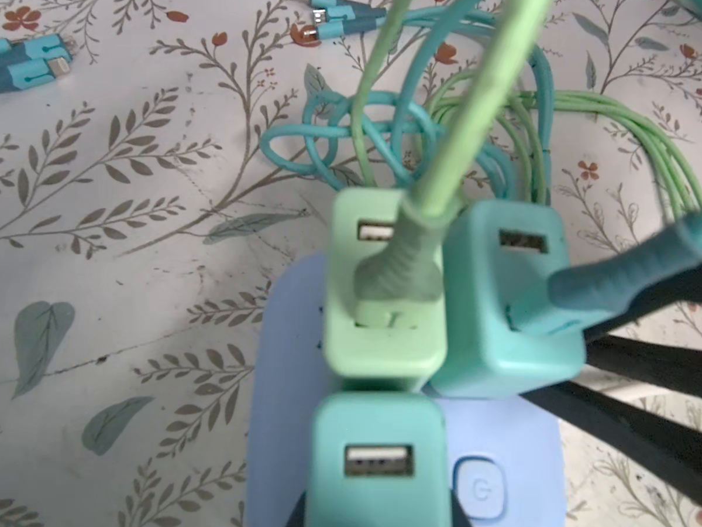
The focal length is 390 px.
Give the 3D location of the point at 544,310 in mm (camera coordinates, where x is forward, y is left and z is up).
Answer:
(72, -37, -9)

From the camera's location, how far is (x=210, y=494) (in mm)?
132

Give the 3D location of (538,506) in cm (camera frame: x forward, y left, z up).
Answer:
(10.8, -5.5, -6.6)

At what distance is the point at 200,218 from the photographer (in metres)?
0.168

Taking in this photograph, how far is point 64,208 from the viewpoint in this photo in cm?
16.4

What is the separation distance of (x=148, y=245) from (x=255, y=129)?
0.221ft

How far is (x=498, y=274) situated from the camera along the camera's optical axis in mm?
85

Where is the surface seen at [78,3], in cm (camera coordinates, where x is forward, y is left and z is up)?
(20.2, 12.8, 11.4)

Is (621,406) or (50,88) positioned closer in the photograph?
(621,406)

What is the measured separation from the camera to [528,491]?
0.358ft

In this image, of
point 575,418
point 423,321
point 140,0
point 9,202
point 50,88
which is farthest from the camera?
point 140,0

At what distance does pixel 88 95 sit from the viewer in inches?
7.26

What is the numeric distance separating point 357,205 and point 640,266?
54 millimetres

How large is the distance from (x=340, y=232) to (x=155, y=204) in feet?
0.375

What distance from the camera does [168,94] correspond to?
0.189 metres

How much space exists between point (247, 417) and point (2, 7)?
0.208 metres

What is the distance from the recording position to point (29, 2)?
19.9 cm

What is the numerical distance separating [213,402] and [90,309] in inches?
2.21

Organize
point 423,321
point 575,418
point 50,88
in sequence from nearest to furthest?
point 423,321
point 575,418
point 50,88

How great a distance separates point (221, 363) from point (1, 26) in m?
0.177

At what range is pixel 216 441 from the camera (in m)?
0.138

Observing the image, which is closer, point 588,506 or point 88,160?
point 588,506
